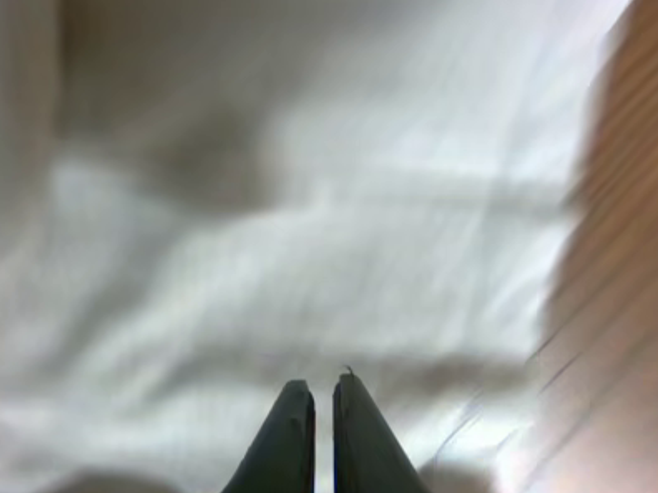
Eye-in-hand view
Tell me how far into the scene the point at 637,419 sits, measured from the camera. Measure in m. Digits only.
0.174
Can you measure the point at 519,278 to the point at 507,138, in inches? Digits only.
1.6
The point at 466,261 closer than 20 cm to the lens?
Yes.
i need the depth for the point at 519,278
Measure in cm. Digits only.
15.4
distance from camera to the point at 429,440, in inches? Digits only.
6.6
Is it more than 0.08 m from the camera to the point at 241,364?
Yes.
